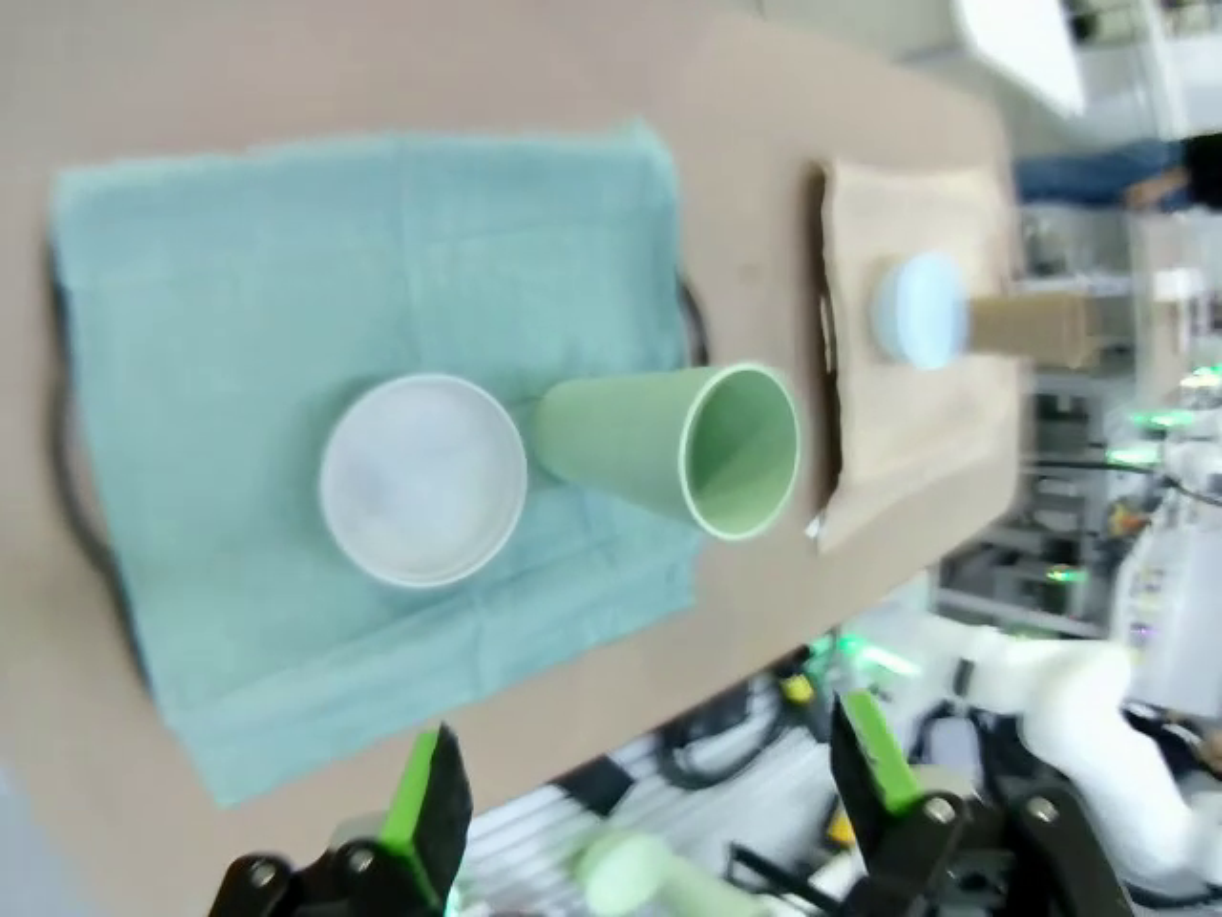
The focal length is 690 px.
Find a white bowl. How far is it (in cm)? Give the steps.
Position in the image: (422, 486)
Opposite edges: (422, 375), (422, 587)
Span in pixels = 587 - 375 = 212 px
True span ≈ 12.3 cm
Distance = focal length * true span / span in pixels = 690 * 12.3 / 212 = 40.0 cm
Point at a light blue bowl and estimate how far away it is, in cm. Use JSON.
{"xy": [923, 314], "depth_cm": 62.9}
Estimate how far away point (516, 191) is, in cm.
43.4
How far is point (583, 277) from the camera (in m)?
0.478
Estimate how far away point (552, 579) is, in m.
0.498
